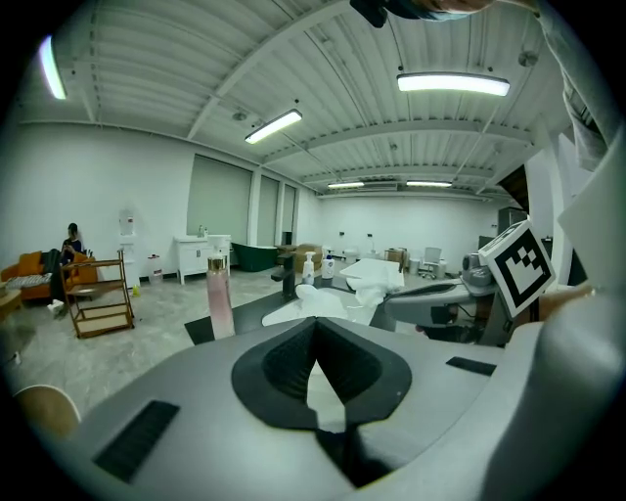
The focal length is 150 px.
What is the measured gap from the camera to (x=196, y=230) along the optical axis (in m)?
2.663

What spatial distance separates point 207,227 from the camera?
288.1 cm

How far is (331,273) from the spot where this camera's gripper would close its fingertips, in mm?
775

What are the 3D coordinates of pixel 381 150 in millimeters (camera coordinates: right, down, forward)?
(1489, -2078, 2719)

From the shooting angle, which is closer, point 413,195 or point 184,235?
point 184,235

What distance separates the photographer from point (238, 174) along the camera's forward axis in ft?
10.884

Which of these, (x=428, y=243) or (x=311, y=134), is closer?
(x=311, y=134)

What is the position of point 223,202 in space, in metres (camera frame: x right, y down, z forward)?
(-2.110, -1.038, 3.117)

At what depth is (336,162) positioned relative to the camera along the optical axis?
3.657 meters

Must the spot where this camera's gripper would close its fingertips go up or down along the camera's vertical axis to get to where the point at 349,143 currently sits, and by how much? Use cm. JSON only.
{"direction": "up", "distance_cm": 217.2}

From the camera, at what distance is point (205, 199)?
9.029 ft

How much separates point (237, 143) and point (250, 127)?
29.19 inches

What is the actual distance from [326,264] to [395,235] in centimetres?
483.8

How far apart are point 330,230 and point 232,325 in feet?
19.737

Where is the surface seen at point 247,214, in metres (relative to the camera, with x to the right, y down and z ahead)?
(-1.745, -0.839, 3.747)

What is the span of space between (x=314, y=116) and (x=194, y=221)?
119.55 inches

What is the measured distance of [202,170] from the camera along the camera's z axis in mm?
2567

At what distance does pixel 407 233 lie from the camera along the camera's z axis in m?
4.550

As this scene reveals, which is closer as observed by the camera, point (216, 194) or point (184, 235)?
point (184, 235)

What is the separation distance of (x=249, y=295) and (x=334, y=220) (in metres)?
4.681

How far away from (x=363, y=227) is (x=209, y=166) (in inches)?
201.17

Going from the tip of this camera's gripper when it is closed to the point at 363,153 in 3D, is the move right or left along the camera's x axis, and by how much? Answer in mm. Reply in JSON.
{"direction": "right", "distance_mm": 1142}

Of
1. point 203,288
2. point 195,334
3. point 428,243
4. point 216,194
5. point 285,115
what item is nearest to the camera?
point 195,334

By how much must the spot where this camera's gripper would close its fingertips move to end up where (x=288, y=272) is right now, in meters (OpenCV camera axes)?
(-0.104, 0.048, 0.446)

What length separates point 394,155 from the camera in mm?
2806

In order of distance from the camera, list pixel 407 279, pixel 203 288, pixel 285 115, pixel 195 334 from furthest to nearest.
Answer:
pixel 407 279 → pixel 203 288 → pixel 285 115 → pixel 195 334

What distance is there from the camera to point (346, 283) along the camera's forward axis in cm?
82.2
